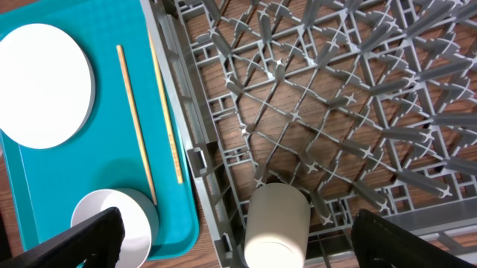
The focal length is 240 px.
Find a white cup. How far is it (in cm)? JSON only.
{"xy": [279, 207], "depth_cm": 24.6}
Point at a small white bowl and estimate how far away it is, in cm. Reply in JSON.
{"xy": [124, 196], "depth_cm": 35.7}
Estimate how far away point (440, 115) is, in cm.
27.1
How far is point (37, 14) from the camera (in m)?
0.369
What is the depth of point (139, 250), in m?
0.353
